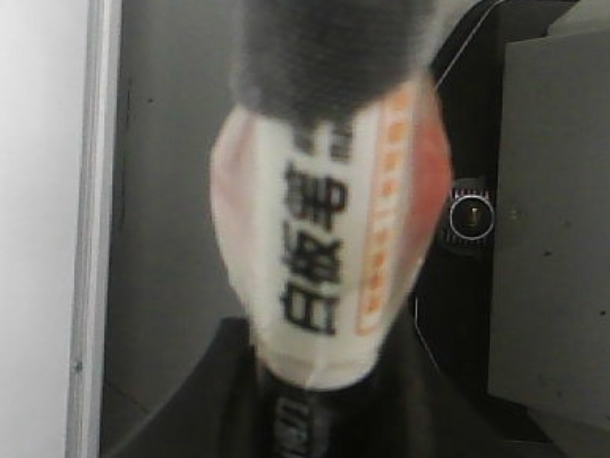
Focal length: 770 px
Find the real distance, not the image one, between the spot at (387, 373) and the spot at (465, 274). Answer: 0.798 m.
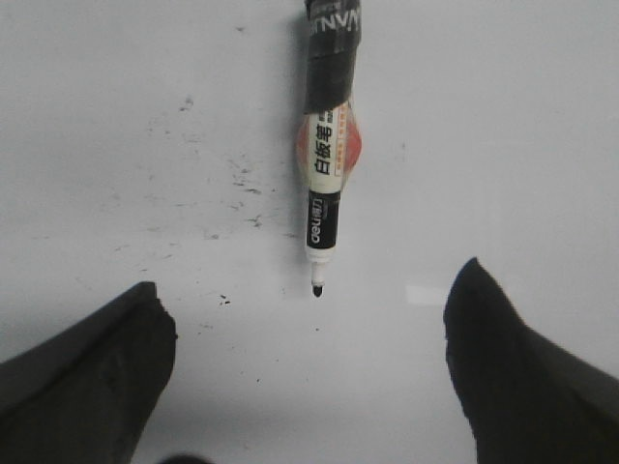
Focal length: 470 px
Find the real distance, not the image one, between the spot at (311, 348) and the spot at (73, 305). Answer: 0.132 m.
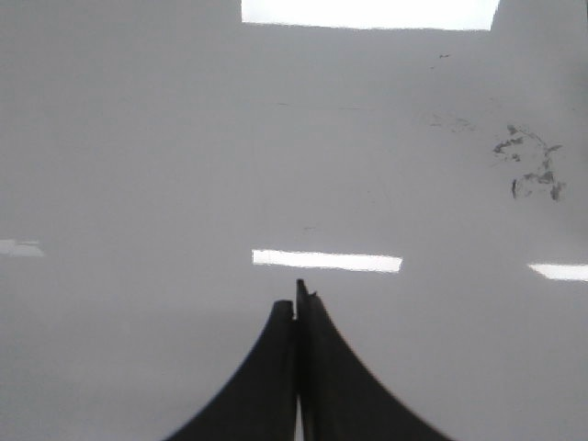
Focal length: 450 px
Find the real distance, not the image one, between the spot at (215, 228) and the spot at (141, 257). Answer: 0.059 m.
